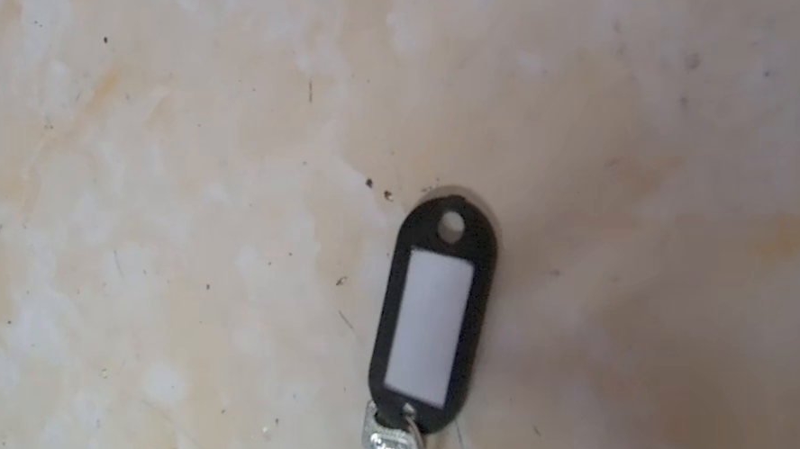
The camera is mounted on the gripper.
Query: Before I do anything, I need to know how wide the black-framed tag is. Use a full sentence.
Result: The black-framed tag measures 0.9 inches across.
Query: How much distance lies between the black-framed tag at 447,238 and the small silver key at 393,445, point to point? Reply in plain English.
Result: Straight-line distance, the black-framed tag at 447,238 to the small silver key at 393,445: 1.8 inches.
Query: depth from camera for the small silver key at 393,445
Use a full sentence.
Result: The camera depth at the small silver key at 393,445 is 5.4 inches.
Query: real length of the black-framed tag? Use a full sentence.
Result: The longest measurement of the black-framed tag is around 1.8 inches.
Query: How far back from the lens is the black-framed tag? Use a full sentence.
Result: The depth of the black-framed tag is 5.1 inches.
